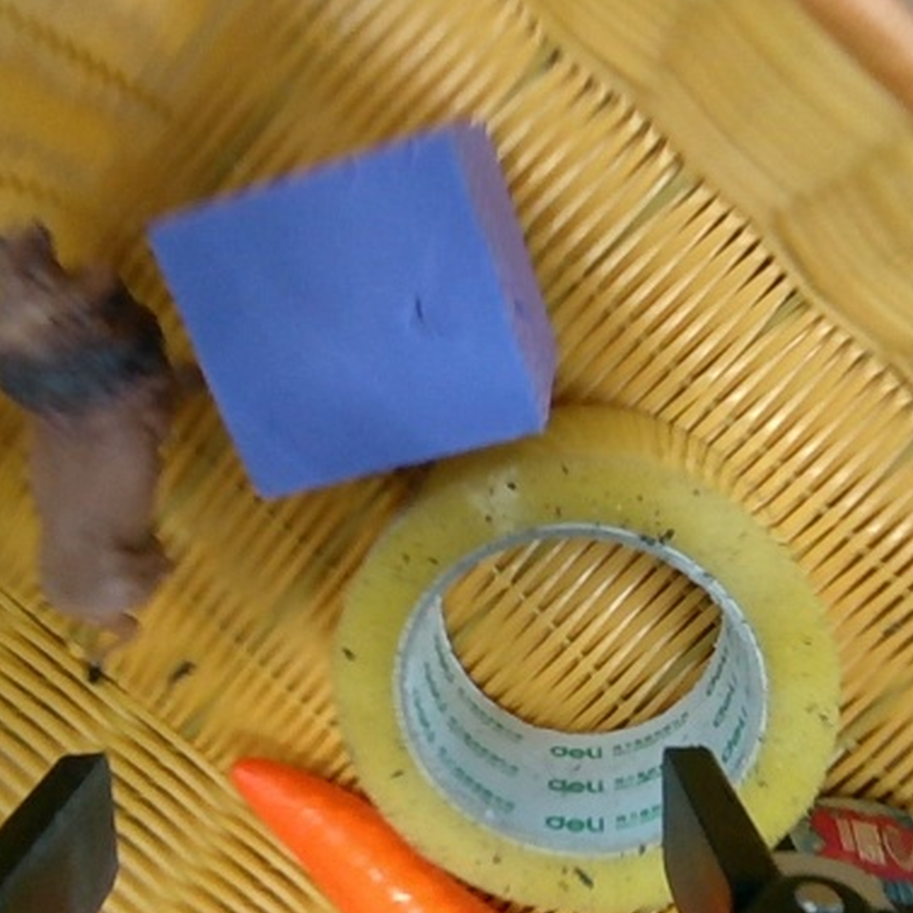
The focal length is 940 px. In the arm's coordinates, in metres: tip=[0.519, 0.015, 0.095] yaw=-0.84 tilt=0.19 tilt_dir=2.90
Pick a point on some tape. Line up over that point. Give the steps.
Tape: at (791, 672)
Spot straight below the gripper: (448, 608)
Offset right in the picture: about 0.075 m
Offset up in the picture: about 0.001 m
Picture right, in the arm's axes = (cos(yaw), sin(yaw)) = (cos(-0.84), sin(-0.84)) = (0.667, -0.745)
Picture up, in the arm's axes = (-sin(yaw), cos(yaw)) = (0.745, 0.667)
Move = offset right * picture right + offset up * picture up = 0.075 * (0.667, -0.745) + 0.001 * (0.745, 0.667) = (0.051, -0.055) m
Goal = tip + move = (0.519, 0.015) + (0.051, -0.055) = (0.570, -0.040) m
Length of the move = sqrt(0.051^2 + (-0.055)^2) = 0.075 m
Already lined up (within 0.02 m)? 0.075 >= 0.02, so no
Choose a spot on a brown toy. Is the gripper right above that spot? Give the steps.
Brown toy: at (80, 421)
Spot straight below the gripper: (448, 608)
Offset right in the picture: about -0.075 m
Offset up in the picture: about 0.051 m
Picture right, in the arm's axes = (cos(yaw), sin(yaw)) = (cos(-0.84), sin(-0.84)) = (0.667, -0.745)
Picture up, in the arm's axes = (-sin(yaw), cos(yaw)) = (0.745, 0.667)
Move = offset right * picture right + offset up * picture up = -0.075 * (0.667, -0.745) + 0.051 * (0.745, 0.667) = (-0.012, 0.090) m
Goal = tip + move = (0.519, 0.015) + (-0.012, 0.090) = (0.507, 0.105) m
Length of the move = sqrt((-0.012)^2 + 0.090^2) = 0.091 m
Lined up (within 0.02 m)? 0.091 >= 0.02, so no
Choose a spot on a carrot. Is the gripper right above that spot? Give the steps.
Carrot: at (402, 890)
Spot straight below the gripper: (448, 608)
Offset right in the picture: about -0.015 m
Offset up in the picture: about -0.087 m
Picture right, in the arm's axes = (cos(yaw), sin(yaw)) = (cos(-0.84), sin(-0.84)) = (0.667, -0.745)
Picture up, in the arm's axes = (-sin(yaw), cos(yaw)) = (0.745, 0.667)
Move = offset right * picture right + offset up * picture up = -0.015 * (0.667, -0.745) + (-0.087) * (0.745, 0.667) = (-0.075, -0.047) m
Goal = tip + move = (0.519, 0.015) + (-0.075, -0.047) = (0.444, -0.032) m
Length of the move = sqrt((-0.075)^2 + (-0.047)^2) = 0.089 m
Lined up (within 0.02 m)? 0.089 >= 0.02, so no
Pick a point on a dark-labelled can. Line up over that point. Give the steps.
Dark-labelled can: at (882, 846)
Spot straight below the gripper: (448, 608)
Offset right in the picture: about 0.107 m
Offset up in the picture: about -0.060 m
Picture right, in the arm's axes = (cos(yaw), sin(yaw)) = (cos(-0.84), sin(-0.84)) = (0.667, -0.745)
Picture up, in the arm's axes = (-sin(yaw), cos(yaw)) = (0.745, 0.667)
Move = offset right * picture right + offset up * picture up = 0.107 * (0.667, -0.745) + (-0.060) * (0.745, 0.667) = (0.027, -0.120) m
Goal = tip + move = (0.519, 0.015) + (0.027, -0.120) = (0.546, -0.105) m
Length of the move = sqrt(0.027^2 + (-0.120)^2) = 0.123 m
Already lined up (within 0.02 m)? 0.123 >= 0.02, so no
